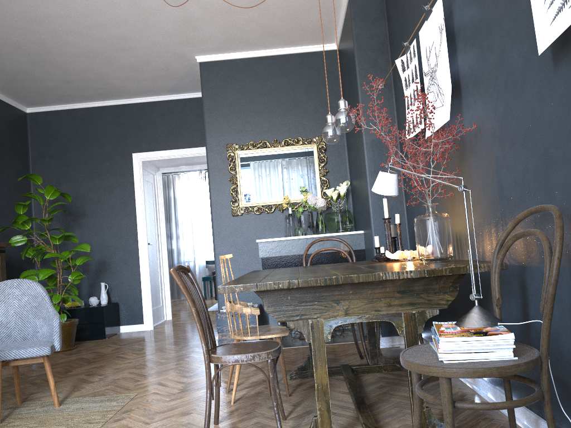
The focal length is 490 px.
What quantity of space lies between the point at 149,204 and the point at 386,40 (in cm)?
408

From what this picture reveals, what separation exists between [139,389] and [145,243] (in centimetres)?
323

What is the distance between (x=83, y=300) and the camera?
20.8ft

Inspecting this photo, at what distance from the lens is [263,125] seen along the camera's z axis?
5262 mm

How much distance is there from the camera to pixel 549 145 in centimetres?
177

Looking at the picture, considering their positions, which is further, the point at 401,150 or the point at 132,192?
the point at 132,192

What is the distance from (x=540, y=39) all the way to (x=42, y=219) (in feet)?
16.4

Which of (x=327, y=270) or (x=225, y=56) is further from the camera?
(x=225, y=56)

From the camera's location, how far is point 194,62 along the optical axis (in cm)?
545

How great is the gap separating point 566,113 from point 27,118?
6.57 metres

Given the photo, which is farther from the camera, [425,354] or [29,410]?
[29,410]

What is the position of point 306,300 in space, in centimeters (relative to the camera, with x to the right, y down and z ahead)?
(9, 33, 207)

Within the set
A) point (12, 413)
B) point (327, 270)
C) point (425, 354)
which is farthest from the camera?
point (12, 413)

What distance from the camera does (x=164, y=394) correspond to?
124 inches

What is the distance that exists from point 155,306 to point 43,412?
3.83 m

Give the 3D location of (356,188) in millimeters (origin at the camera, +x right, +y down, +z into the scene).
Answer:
(689, -325, 4827)

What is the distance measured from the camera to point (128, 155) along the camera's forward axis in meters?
6.43

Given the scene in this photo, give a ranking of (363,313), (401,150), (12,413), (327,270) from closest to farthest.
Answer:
(363,313)
(327,270)
(12,413)
(401,150)

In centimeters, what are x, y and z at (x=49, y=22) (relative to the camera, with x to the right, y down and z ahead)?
(-205, -174, 430)

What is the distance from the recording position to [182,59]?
534 centimetres

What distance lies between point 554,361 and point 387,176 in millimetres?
948

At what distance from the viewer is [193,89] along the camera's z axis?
6298 mm

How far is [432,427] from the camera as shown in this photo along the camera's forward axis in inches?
80.1
